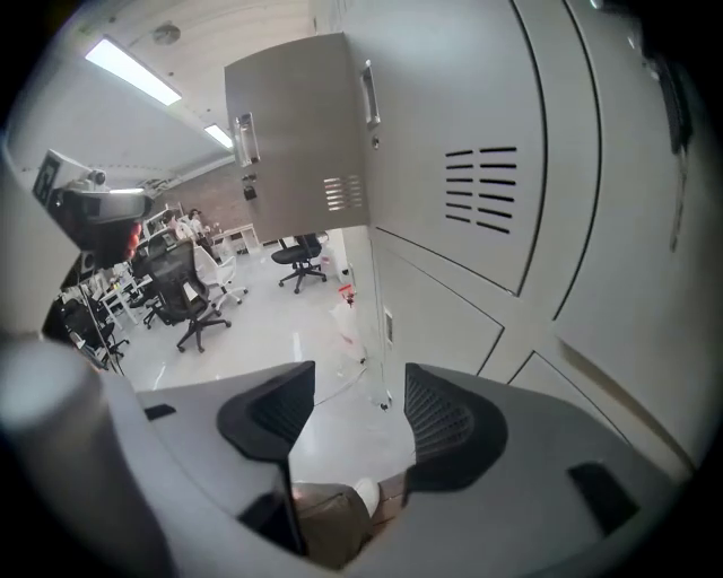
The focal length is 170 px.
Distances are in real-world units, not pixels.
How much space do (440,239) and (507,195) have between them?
0.278 feet

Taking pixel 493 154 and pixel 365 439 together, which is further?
pixel 365 439

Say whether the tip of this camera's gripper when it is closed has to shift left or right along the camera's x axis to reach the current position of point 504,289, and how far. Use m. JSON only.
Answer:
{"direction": "right", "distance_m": 0.120}

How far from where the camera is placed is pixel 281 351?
1.271m

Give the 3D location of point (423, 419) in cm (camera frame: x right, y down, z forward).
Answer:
(3.3, 7.3, 7.4)

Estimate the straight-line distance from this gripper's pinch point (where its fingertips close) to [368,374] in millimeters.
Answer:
978

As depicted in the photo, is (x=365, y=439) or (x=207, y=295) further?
(x=207, y=295)

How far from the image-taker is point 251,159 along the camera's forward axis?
25.9cm

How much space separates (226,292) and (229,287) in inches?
20.90

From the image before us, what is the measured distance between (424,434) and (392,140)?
28.6cm

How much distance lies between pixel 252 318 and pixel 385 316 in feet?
5.925

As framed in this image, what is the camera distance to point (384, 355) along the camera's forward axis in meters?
0.523

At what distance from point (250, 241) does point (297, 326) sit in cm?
361.2

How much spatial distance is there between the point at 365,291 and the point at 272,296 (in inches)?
73.91

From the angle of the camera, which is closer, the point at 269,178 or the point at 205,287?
the point at 269,178

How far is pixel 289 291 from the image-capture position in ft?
6.767

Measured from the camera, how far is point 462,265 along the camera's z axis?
0.490 ft

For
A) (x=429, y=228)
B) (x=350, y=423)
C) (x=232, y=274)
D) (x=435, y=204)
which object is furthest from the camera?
(x=232, y=274)

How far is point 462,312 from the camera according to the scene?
16.4 centimetres

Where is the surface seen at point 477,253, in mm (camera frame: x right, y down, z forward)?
(99, -26, 129)

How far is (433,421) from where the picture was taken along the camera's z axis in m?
0.067

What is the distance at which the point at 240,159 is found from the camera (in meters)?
0.254

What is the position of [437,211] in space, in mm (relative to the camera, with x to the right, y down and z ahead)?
(78, -74, 159)

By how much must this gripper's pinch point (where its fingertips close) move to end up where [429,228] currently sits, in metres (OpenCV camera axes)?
(0.084, -0.115, 0.072)

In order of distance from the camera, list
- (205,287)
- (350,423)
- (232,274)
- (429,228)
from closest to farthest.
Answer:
(429,228) < (350,423) < (205,287) < (232,274)

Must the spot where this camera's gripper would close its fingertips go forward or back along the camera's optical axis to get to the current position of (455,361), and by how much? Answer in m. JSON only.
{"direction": "forward", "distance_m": 0.086}

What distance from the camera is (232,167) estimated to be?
286.2cm
